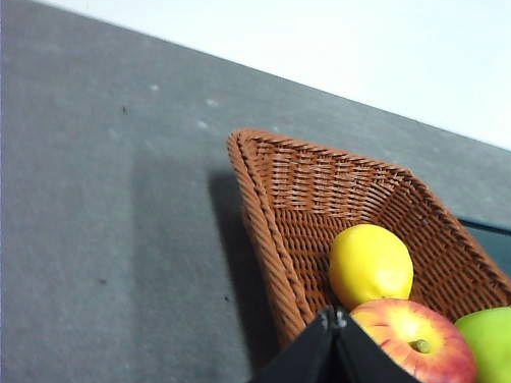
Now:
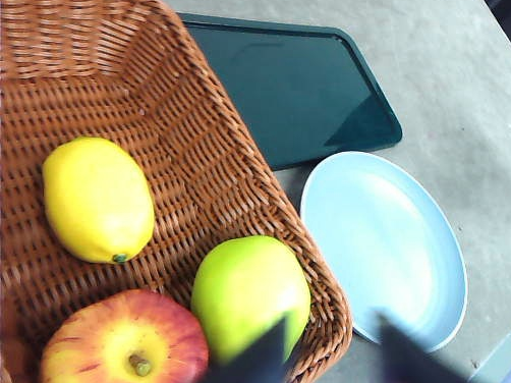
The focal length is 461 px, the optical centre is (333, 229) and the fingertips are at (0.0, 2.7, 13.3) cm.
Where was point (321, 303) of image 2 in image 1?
out of view
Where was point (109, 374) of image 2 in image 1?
[397, 335]
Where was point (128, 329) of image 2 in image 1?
[409, 316]
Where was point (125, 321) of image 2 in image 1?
[406, 310]
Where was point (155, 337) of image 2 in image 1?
[431, 329]
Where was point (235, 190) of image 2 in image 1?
[473, 295]
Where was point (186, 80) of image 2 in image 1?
[429, 220]
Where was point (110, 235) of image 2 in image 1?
[381, 280]
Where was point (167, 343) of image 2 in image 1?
[442, 335]
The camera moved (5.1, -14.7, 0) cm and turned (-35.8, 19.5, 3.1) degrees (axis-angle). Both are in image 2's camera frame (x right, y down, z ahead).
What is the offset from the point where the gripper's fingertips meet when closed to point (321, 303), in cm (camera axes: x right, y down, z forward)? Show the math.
In image 1: out of view, so can't triangulate
Depth by eye ≈ 31.4 cm
Right of the camera = (x - centre x) * depth / focal length = (321 - 333) * 31.4 / 461 = -0.8 cm
Down from the camera = (y - centre y) * depth / focal length = (303 - 229) * 31.4 / 461 = 5.0 cm
From the fingertips = (right, down, depth) - fingertips = (-0.8, 5.0, 31.4) - (0.0, 2.7, 13.3) = (-0.8, 2.3, 18.1) cm
Is that point where the fingertips would close? no
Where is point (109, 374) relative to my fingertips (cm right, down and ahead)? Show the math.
In image 1: (397, 335)
Lens distortion: small
Corrected for the turn = (397, 335) rotated by (35.8, -19.5, -3.1) degrees = (229, 32)
Shift in y = 32 - 374 = -342 px
Pixels from centre = 32 - 229 = -197 px
Depth = (focal length * move down - pixels from centre * move ahead) / shift = (461 * (-14.7) - (-197) * 0) / (-342) = (-6776.7 - 0) / (-342) = -6776.7 / (-342) = 19.8 cm
Right of the camera = (x - centre x) * depth / focal length = (109 - 333) * 19.8 / 461 = -9.6 cm
Down from the camera = (y - centre y) * depth / focal length = (374 - 229) * 19.8 / 461 = 6.2 cm
From the fingertips = (right, down, depth) - fingertips = (-9.6, 6.2, 19.8) - (0.0, 2.7, 13.3) = (-9.6, 3.5, 6.5) cm
Is that point where the fingertips would close? no
